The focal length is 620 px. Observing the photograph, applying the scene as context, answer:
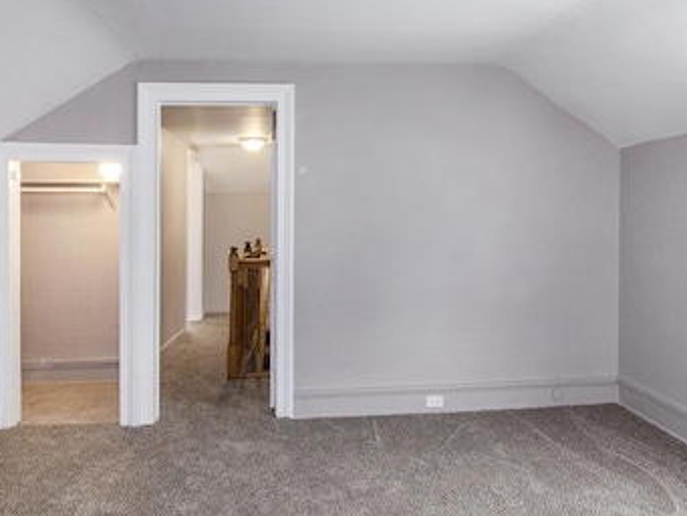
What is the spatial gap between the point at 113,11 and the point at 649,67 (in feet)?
8.90

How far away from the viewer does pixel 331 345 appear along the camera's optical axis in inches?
162

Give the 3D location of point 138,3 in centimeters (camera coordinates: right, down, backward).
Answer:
(-97, -123, -304)

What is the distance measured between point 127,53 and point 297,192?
1.31 metres

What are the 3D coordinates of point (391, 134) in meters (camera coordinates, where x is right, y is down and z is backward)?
(0.34, -0.83, -4.08)

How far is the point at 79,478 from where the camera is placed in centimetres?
331

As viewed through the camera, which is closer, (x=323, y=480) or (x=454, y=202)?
(x=323, y=480)

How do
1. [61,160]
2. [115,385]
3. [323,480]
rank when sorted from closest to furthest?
[323,480]
[61,160]
[115,385]

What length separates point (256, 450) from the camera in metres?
3.61

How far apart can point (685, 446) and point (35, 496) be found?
3.41 meters

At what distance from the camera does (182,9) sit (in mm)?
3114

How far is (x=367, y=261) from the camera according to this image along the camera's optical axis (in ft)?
13.4

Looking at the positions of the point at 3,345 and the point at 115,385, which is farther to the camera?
the point at 115,385

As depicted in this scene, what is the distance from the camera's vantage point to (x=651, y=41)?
275cm

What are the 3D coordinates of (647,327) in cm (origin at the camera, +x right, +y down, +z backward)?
(200, 46, -385)

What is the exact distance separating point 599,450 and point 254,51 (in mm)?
3112

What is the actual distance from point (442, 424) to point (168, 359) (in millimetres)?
2905

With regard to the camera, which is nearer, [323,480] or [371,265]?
[323,480]

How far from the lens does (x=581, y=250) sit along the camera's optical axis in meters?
4.16

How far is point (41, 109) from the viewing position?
391 centimetres

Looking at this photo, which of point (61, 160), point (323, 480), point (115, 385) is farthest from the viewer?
point (115, 385)

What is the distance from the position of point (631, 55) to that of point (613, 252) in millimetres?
1618

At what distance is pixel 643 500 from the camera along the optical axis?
2754 mm
